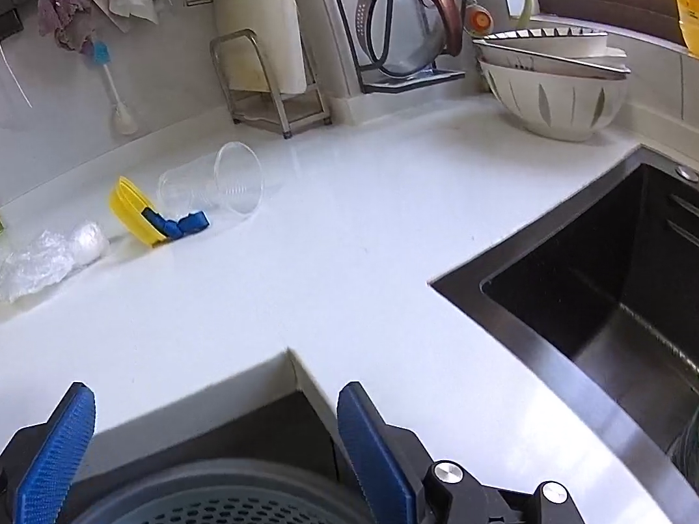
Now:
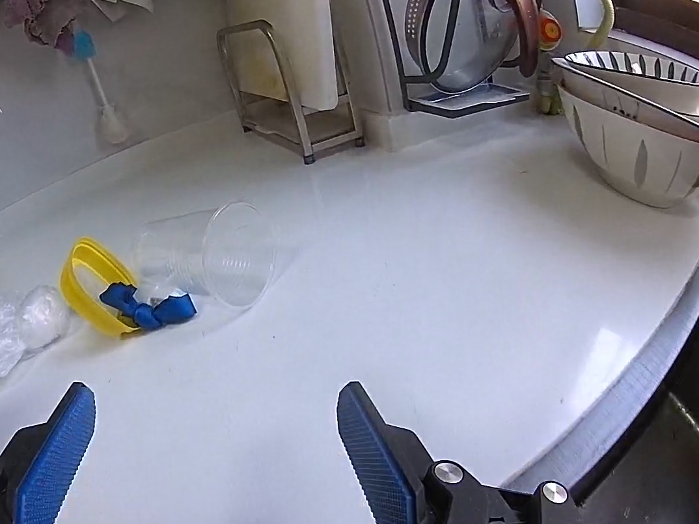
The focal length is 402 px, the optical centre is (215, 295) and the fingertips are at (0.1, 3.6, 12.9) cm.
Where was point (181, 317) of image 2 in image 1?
[198, 227]
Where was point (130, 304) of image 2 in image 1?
[160, 220]
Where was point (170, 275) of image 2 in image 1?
[188, 199]
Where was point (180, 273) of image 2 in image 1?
[196, 197]
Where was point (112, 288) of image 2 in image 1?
[146, 210]
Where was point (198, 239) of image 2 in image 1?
[210, 167]
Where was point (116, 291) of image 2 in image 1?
[149, 212]
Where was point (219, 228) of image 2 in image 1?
[225, 161]
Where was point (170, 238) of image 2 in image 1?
[189, 173]
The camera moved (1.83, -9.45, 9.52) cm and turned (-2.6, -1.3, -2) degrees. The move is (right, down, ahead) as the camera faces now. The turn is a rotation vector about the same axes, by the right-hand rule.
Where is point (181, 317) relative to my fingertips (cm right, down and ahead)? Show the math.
Match in image 1: (198, 227)
Lens distortion: small
Corrected for the turn = (198, 227) rotated by (2.6, 1.3, 2) degrees = (210, 208)
Disparity in y = 208 - 317 = -109 px
Pixels from centre = 208 - 295 = -87 px
Depth = (focal length × move down - pixels from centre × move ahead) / disparity = (402 × (-9.45) - (-87) × 9.52) / (-109) = (-3798.9 - (-828.24)) / (-109) = -2970.66 / (-109) = 27.3 cm
Right of the camera = (x - centre x) × depth / focal length = (181 - 215) × 27.3 / 402 = -2.3 cm
Down from the camera = (y - centre y) × depth / focal length = (317 - 295) × 27.3 / 402 = 1.5 cm
Offset = (right, down, depth) - fingertips = (-2.3, 1.5, 27.3) - (0.1, 3.6, 12.9) = (-2.4, -2.1, 14.4) cm
Between the fingers? no
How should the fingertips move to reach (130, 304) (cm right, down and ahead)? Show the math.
Match in image 1: (160, 220)
Lens distortion: small
Corrected for the turn = (160, 220) rotated by (2.6, 1.3, 2) degrees = (172, 199)
Disparity in y = 199 - 304 = -105 px
Pixels from centre = 199 - 295 = -96 px
Depth = (focal length × move down - pixels from centre × move ahead) / disparity = (402 × (-9.45) - (-96) × 9.52) / (-105) = (-3798.9 - (-913.92)) / (-105) = -2884.98 / (-105) = 27.5 cm
Right of the camera = (x - centre x) × depth / focal length = (130 - 215) × 27.5 / 402 = -5.8 cm
Down from the camera = (y - centre y) × depth / focal length = (304 - 295) × 27.5 / 402 = 0.6 cm
Offset = (right, down, depth) - fingertips = (-5.8, 0.6, 27.5) - (0.1, 3.6, 12.9) = (-5.9, -3.0, 14.6) cm
Between the fingers? no
